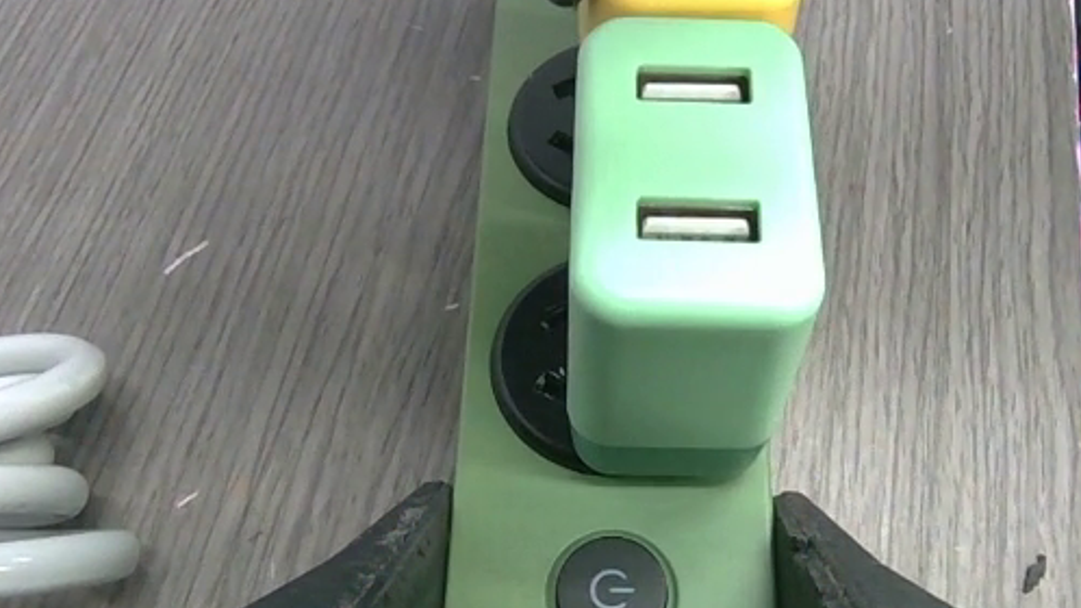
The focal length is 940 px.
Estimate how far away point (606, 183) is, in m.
0.097
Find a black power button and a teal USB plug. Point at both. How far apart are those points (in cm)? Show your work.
Black power button: pixel (613, 576), depth ~ 12.4 cm
Teal USB plug: pixel (695, 268), depth ~ 9.3 cm
Gap in the image plane ~ 3.7 cm
Depth gap = 12.4 - 9.3 = 3.1 cm
Straight-line distance = sqrt(gap in the image plane**2 + depth gap**2) = sqrt(3.7**2 + 3.1**2) = 4.8 cm
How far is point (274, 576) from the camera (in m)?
0.153
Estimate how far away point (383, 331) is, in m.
0.173
